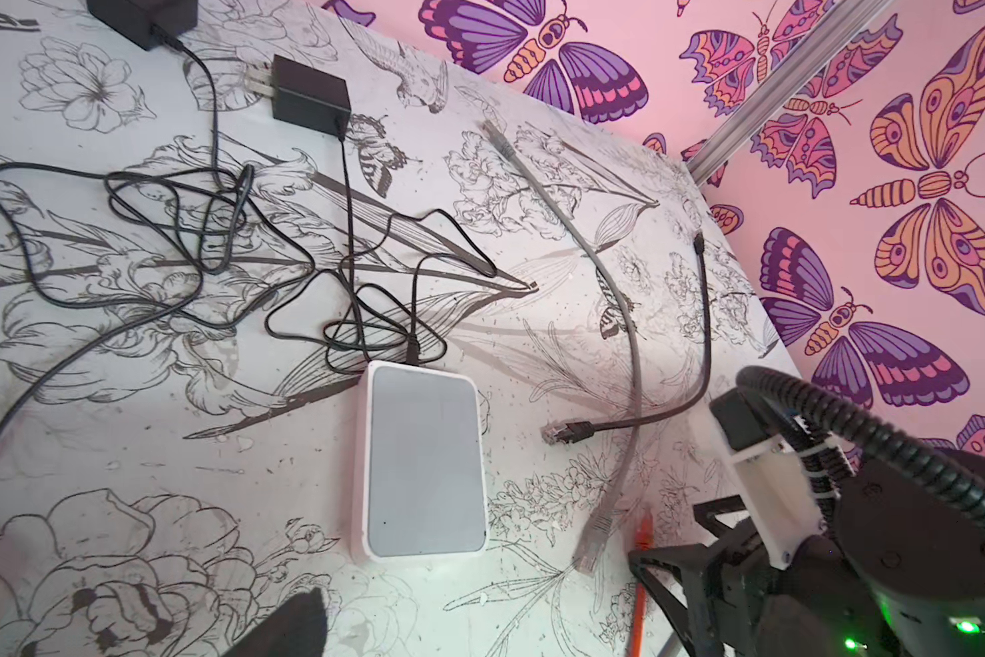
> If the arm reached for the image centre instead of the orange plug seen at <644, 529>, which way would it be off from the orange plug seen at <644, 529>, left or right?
left
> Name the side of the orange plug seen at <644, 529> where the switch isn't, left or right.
right
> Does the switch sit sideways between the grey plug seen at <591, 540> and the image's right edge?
no
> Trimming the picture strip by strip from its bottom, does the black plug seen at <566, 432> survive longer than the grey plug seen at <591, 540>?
yes
